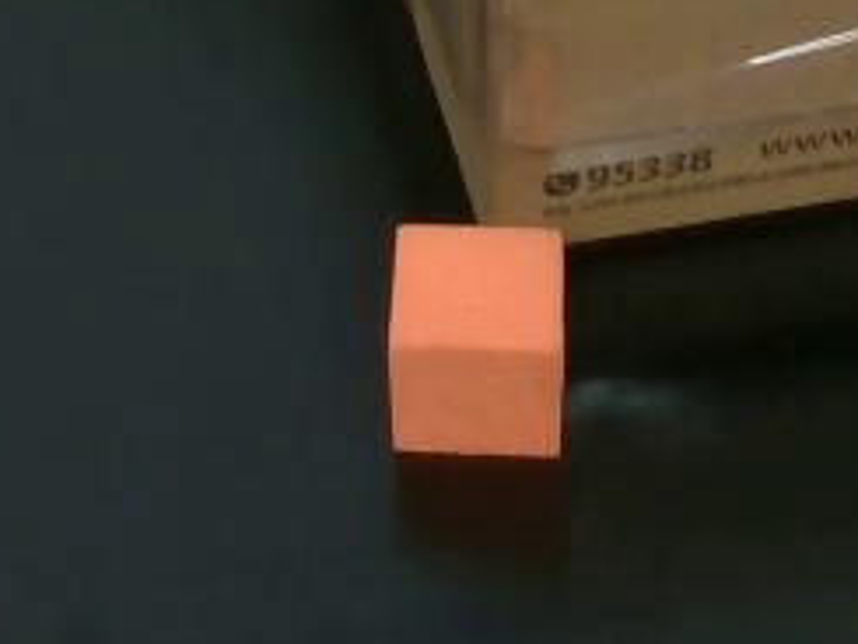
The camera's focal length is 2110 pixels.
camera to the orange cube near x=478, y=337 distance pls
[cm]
45.0 cm, roughly.
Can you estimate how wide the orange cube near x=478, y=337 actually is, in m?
Approximately 0.037 m.
